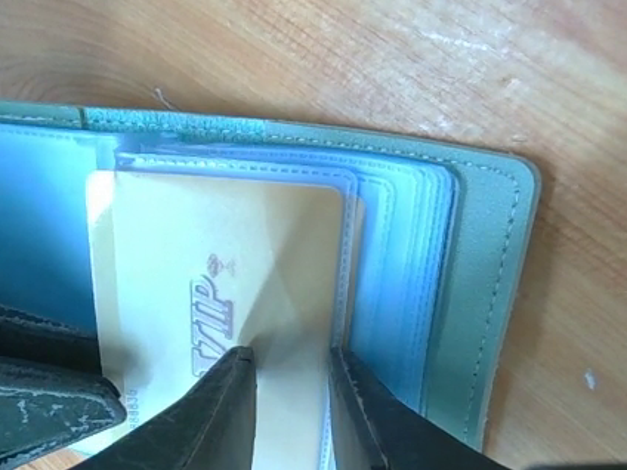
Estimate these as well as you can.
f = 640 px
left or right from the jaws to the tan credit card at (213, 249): left
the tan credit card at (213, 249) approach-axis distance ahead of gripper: 1.4 centimetres
